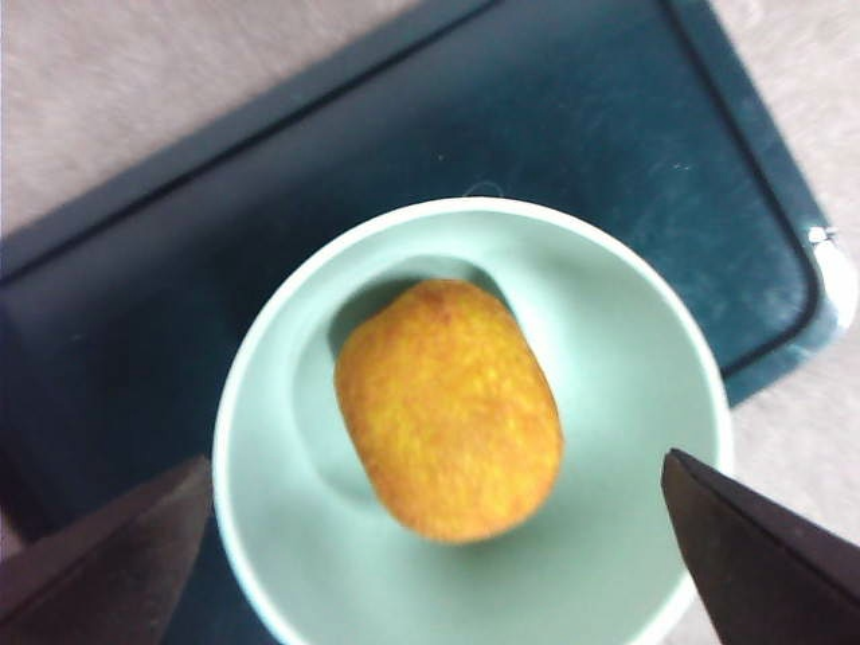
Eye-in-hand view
my fingertips and the bowl at [329, 571], less than 10 centimeters apart? True or false? True
Is the orange fruit at [446, 402] beyond where the jaws end up after a 1 centimeter advance along their pointing direction? True or false? True
